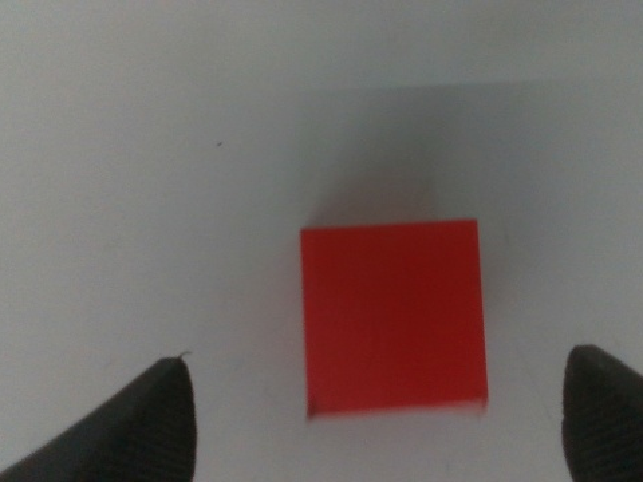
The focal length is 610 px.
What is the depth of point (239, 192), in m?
0.213
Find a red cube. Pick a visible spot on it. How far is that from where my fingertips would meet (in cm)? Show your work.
Where the fingertips would meet: pixel (378, 399), depth ~ 11.9 cm
Red cube: pixel (393, 273), depth ~ 16.3 cm
Forward = object depth - fingertip depth = 16.3 - 11.9 = 4.4 cm
Right of the fingertips ~ 0.5 cm
Down from the fingertips ~ -2.2 cm
Total distance = sqrt(forward**2 + right**2 + down**2) = sqrt(4.4**2 + 0.5**2 + (-2.2)**2) = 4.9 cm
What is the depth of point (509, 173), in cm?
22.7
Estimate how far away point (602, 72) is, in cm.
23.1
